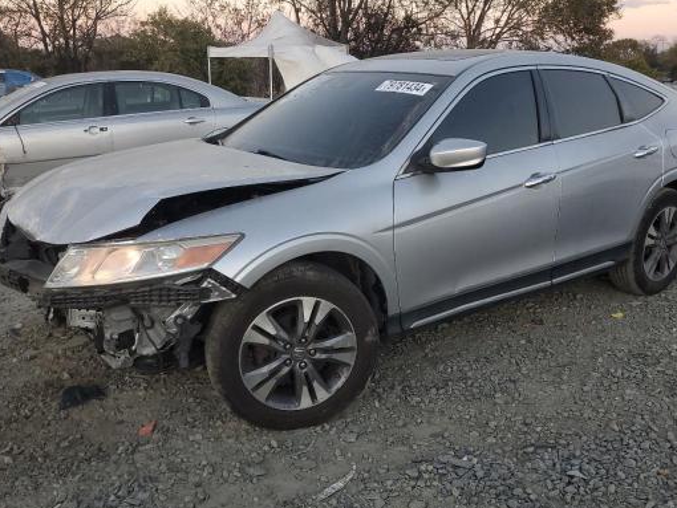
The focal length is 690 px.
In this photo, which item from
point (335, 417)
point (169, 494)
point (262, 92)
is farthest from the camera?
point (262, 92)

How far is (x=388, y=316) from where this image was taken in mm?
3419

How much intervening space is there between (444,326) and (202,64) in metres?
22.7

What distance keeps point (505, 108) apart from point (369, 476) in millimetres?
2123

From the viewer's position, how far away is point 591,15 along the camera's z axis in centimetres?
2317

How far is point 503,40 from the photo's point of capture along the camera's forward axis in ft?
75.3

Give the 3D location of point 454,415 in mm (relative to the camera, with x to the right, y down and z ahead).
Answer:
(567, 791, 3361)

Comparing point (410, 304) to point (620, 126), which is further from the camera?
point (620, 126)

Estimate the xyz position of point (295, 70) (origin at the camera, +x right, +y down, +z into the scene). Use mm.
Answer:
(-1046, -4446, 16999)

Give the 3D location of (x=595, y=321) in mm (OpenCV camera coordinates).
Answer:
(1660, 438, 4450)

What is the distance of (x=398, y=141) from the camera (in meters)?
3.44

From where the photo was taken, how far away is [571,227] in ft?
13.2

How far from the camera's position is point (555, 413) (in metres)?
3.38

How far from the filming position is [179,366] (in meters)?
3.01

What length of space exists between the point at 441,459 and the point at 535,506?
18.2 inches

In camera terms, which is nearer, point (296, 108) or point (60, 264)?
point (60, 264)

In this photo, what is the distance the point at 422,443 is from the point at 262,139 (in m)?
1.95

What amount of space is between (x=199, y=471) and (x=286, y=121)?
2.10m

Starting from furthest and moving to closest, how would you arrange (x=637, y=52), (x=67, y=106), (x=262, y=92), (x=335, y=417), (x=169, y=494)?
(x=637, y=52)
(x=262, y=92)
(x=67, y=106)
(x=335, y=417)
(x=169, y=494)

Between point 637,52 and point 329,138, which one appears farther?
point 637,52

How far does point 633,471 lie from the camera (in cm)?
289

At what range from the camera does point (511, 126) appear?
12.6 feet

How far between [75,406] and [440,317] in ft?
6.15
